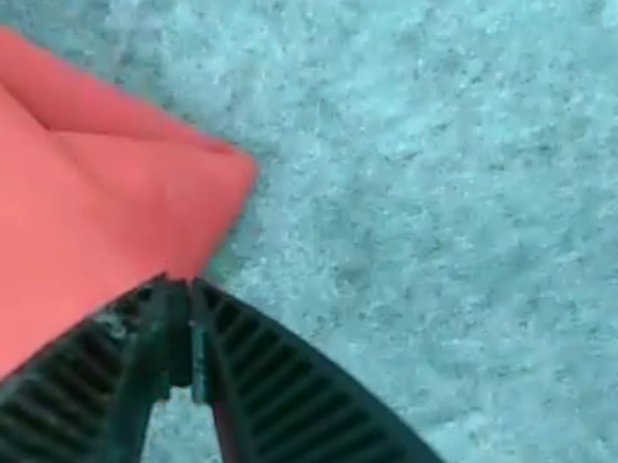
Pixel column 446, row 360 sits 17.2 cm from the camera.
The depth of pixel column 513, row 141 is 15.2 cm.
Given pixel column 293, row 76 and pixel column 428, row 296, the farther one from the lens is pixel column 428, row 296.
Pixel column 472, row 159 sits 15.3 cm from the camera.
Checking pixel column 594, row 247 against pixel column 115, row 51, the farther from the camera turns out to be pixel column 594, row 247.
